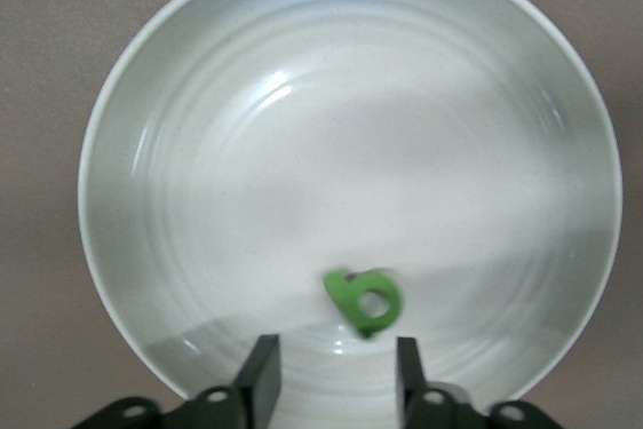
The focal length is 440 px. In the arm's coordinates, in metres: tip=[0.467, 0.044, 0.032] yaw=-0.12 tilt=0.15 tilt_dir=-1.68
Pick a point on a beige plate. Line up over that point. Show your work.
Beige plate: at (343, 76)
Where the gripper would land: (343, 318)
Gap right in the picture ≈ 0.003 m
Gap up in the picture ≈ 0.102 m
Picture right, in the arm's axes = (cos(yaw), sin(yaw)) = (cos(-0.12), sin(-0.12)) = (0.993, -0.120)
Picture up, in the arm's axes = (-sin(yaw), cos(yaw)) = (0.120, 0.993)
Move = gap right × picture right + gap up × picture up = 0.003 × (0.993, -0.120) + 0.102 × (0.120, 0.993) = (0.015, 0.101) m
Target = tip + move = (0.467, 0.044) + (0.015, 0.101) = (0.482, 0.145) m
Length of the move = √(0.015² + 0.101²) = 0.102 m
Lined up before the move (within 0.02 m)? 0.102 ≥ 0.02, so no
